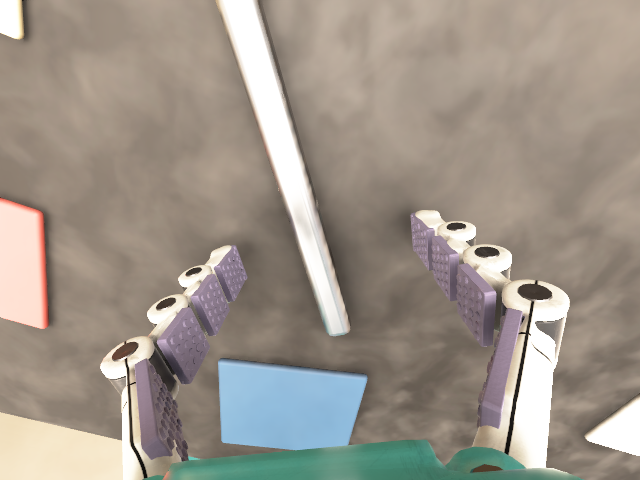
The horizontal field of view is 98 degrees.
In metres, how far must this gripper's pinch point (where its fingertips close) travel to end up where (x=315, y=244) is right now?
0.01

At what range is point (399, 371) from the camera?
226 mm

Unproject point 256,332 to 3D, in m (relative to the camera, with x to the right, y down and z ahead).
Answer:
(-0.048, 0.070, 0.212)

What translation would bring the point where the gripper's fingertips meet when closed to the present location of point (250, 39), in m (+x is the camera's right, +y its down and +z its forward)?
(-0.031, -0.092, -0.032)

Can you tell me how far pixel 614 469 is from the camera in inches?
10.93

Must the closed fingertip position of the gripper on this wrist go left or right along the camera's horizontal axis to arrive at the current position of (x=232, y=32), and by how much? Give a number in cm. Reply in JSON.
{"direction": "left", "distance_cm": 3.9}

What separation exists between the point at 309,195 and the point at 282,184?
0.050 feet

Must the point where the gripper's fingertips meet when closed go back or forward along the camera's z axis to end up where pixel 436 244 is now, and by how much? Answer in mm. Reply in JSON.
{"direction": "back", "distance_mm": 34}

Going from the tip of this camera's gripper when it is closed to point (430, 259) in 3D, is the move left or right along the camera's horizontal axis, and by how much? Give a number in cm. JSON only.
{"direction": "right", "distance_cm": 5.0}

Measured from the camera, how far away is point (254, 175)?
160 mm

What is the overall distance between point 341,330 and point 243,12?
174 millimetres

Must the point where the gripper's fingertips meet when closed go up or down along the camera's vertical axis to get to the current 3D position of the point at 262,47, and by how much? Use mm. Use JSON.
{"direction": "up", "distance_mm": 89}

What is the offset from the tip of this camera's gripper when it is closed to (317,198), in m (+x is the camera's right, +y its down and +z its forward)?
(-0.004, -0.032, 0.016)

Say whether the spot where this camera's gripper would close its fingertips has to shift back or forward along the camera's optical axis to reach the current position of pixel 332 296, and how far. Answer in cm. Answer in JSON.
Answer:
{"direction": "forward", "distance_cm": 2.4}

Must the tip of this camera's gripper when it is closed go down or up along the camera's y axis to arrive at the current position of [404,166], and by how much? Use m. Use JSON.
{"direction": "up", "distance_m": 0.048}

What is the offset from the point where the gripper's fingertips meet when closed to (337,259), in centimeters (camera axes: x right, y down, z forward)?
(0.9, 0.5, 3.3)

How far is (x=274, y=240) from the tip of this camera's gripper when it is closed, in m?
0.04

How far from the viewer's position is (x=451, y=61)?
13.4 cm

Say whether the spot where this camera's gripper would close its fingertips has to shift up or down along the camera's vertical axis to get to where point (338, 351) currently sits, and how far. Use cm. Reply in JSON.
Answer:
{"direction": "down", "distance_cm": 7.9}
